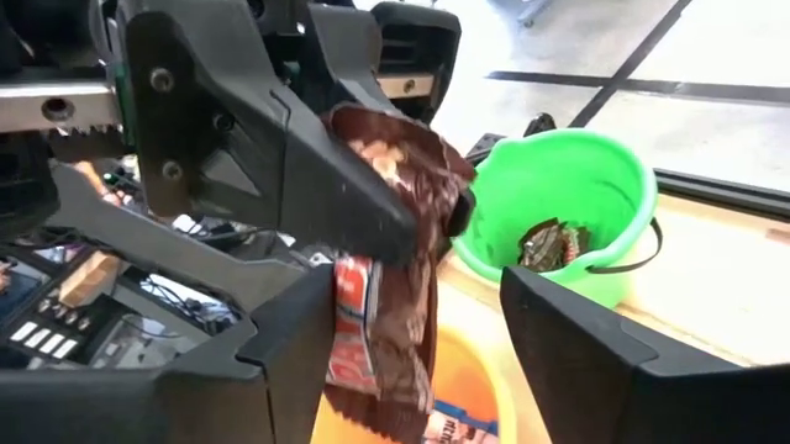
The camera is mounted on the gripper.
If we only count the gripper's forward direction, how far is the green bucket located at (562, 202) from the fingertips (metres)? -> Roughly 0.306 m ahead of the tips.
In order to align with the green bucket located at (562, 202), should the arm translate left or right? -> Right, as far as I can tell.
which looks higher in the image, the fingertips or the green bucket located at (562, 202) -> The green bucket located at (562, 202) is higher in the image.
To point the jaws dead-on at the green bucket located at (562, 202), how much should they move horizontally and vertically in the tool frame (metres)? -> You'd move 0.167 m right and 0.076 m down.
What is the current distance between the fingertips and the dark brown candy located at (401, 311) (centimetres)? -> Roughly 1.9 cm.
